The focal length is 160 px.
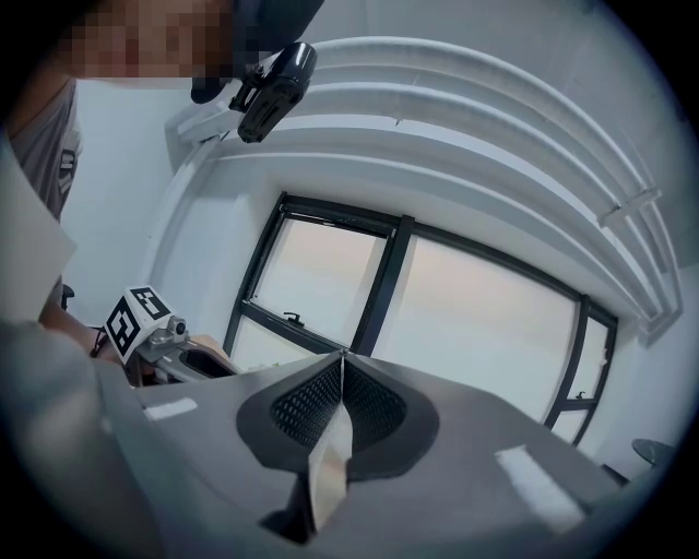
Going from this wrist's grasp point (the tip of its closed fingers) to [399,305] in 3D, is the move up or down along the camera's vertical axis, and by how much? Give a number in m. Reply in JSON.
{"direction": "down", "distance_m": 0.125}

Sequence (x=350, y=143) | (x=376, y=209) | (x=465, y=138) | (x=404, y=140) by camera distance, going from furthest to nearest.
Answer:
1. (x=376, y=209)
2. (x=350, y=143)
3. (x=404, y=140)
4. (x=465, y=138)

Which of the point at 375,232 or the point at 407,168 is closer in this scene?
the point at 407,168

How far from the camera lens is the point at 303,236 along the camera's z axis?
1110mm

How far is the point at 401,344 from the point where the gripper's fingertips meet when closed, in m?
0.912

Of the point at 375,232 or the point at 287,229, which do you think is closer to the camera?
the point at 375,232

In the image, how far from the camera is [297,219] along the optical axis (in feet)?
3.669

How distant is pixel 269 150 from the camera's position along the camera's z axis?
914 millimetres

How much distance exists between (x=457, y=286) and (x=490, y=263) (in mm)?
296

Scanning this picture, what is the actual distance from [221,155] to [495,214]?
200.8 centimetres

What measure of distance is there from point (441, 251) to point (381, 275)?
41.8 centimetres

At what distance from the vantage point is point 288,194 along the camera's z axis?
3.721ft

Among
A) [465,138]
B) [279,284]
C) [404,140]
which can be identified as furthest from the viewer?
[279,284]

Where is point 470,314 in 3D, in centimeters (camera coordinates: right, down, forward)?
(72.9, 24.0, 83.9)

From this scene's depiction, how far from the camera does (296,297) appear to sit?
3.443 ft

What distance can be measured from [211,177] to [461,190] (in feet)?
5.745

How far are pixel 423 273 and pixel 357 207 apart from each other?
0.579m

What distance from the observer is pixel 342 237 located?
105.4 centimetres

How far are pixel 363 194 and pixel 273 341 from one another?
1.075m

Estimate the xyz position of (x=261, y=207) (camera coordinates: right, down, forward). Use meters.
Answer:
(-0.588, -0.456, 1.008)

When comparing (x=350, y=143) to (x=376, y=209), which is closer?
(x=350, y=143)

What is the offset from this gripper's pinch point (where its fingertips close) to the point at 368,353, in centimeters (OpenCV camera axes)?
(11.7, 36.3, 71.5)

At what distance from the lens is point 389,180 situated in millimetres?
718

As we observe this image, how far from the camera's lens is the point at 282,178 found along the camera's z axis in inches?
37.53

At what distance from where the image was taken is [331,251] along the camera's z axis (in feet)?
3.456

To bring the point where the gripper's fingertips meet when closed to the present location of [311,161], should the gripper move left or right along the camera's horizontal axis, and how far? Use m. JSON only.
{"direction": "left", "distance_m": 0.199}

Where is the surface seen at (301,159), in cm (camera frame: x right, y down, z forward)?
(-27.0, -67.8, 84.1)
